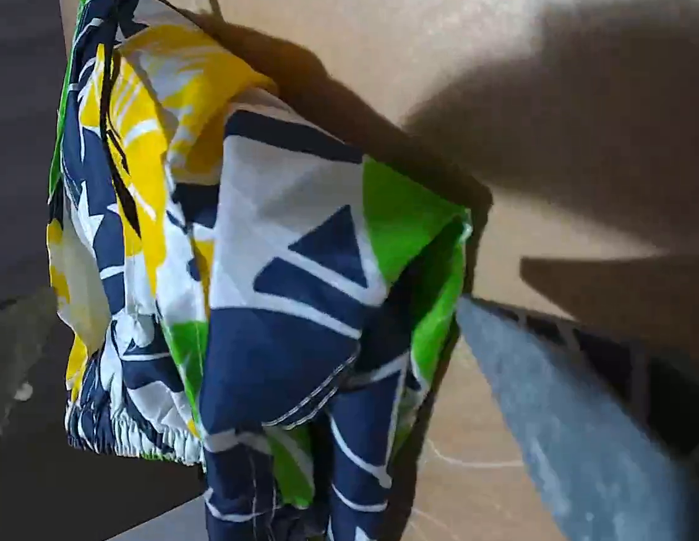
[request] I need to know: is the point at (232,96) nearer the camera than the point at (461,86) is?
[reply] Nope
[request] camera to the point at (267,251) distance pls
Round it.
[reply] 13cm
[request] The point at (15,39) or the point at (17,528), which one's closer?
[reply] The point at (15,39)
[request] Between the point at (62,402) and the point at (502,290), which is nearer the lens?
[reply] The point at (502,290)
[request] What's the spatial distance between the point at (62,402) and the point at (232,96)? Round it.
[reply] 214cm
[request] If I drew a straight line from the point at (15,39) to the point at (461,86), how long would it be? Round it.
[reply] 106cm
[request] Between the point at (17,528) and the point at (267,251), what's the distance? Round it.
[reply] 228cm
